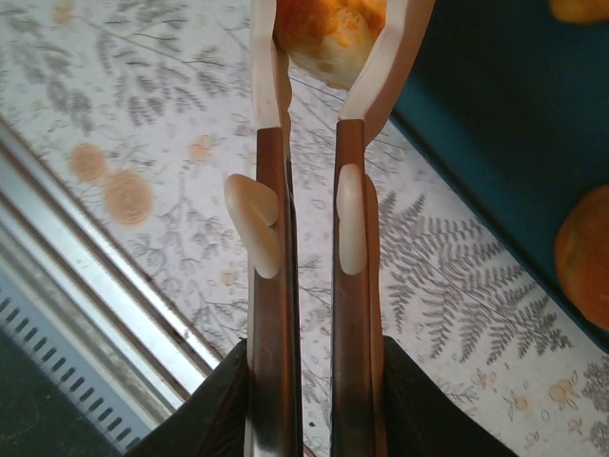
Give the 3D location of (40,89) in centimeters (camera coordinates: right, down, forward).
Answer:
(-19.7, -10.5, 27.1)

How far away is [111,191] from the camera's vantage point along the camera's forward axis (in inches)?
10.83

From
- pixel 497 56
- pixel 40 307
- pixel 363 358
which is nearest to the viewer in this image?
pixel 363 358

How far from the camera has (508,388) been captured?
0.827 feet

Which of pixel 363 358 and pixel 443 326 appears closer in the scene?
pixel 363 358

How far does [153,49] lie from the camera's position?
253 mm

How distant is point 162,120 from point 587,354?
0.328 metres

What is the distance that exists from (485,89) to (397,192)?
8.0 centimetres

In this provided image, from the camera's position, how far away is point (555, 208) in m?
0.224

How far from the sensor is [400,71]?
0.098m

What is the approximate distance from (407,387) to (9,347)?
0.366 meters

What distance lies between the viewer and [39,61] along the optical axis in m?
0.268

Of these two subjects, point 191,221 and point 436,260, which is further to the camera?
point 191,221

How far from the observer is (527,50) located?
0.214 meters

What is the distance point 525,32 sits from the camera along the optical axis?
213mm

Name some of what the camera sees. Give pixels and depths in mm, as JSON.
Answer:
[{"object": "golden-orange bread", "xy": [328, 33], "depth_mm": 105}, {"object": "flowered tablecloth", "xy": [143, 114], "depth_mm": 262}, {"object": "tray", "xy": [495, 114], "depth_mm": 222}]

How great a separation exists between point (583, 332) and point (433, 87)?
18.5 centimetres

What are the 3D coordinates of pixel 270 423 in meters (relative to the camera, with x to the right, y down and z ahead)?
(-0.007, 0.039, 0.075)
